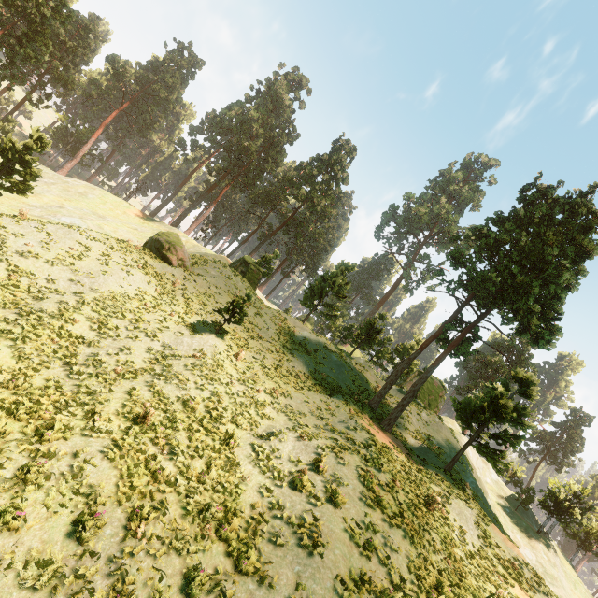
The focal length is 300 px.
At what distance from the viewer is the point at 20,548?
655 cm

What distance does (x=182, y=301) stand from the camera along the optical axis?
23109 mm

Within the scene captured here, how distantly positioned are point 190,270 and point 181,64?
182ft

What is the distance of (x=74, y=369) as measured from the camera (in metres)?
13.2

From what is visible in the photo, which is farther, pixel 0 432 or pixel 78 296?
pixel 78 296

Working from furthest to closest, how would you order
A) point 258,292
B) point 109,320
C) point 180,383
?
point 258,292
point 109,320
point 180,383

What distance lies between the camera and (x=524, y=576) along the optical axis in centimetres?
1530

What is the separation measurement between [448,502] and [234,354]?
48.4 feet

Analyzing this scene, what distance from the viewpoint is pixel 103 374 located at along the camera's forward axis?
1367cm

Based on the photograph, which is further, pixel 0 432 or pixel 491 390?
pixel 491 390

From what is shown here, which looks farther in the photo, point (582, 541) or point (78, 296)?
point (582, 541)

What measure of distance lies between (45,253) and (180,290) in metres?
9.00

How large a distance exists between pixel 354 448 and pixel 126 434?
10302 mm

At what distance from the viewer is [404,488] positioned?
14.2m

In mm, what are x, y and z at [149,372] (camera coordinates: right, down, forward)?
(-7422, 3653, 14891)

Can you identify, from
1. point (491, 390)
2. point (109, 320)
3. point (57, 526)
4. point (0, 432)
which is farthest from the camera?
point (491, 390)

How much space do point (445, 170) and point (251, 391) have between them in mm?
70001

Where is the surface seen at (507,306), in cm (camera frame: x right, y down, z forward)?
(1397, 47, 2000)

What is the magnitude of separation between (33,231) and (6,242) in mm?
2711

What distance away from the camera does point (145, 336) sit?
680 inches

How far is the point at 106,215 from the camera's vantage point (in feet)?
153

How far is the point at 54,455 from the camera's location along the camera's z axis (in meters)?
8.61

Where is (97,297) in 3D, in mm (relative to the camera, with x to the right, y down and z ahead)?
(-12069, -84, 17922)
